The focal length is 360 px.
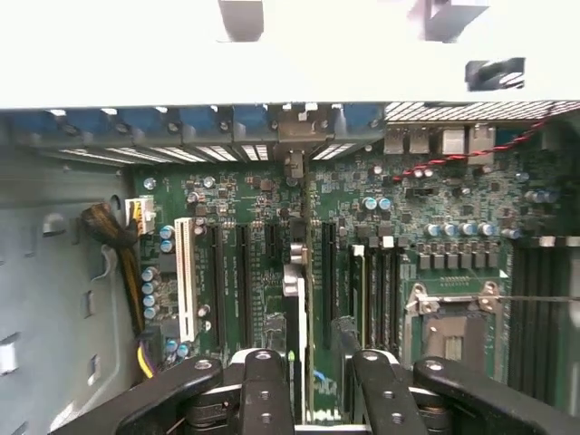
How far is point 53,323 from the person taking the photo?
16.8 centimetres

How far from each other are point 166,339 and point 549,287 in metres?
0.29

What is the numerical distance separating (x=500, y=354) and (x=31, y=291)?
31.0 cm

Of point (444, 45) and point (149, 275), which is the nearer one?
point (444, 45)

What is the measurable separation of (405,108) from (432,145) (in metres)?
0.07

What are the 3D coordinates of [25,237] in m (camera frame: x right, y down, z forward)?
(-0.112, 0.007, 0.150)

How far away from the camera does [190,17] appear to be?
0.856 feet

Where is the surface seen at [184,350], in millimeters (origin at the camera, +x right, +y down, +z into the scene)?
(-75, 93, 256)

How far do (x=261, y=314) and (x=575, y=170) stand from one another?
0.26 meters

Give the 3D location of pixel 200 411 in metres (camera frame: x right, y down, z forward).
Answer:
(-0.023, 0.049, 0.090)

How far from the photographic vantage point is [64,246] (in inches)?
7.01

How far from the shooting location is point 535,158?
262 mm

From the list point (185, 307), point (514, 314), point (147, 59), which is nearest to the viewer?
point (147, 59)

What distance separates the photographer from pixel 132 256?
23.7 centimetres

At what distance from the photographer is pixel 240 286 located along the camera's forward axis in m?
0.26

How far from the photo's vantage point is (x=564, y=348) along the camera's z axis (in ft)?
0.90

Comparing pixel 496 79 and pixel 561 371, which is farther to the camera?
pixel 561 371

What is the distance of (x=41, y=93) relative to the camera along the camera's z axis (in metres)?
0.10

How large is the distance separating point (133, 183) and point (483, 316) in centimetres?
27.8

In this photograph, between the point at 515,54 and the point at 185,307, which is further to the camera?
the point at 185,307

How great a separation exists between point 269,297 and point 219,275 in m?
0.04

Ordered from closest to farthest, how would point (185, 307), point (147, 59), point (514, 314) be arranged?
1. point (147, 59)
2. point (185, 307)
3. point (514, 314)

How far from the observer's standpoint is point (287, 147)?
0.540 ft
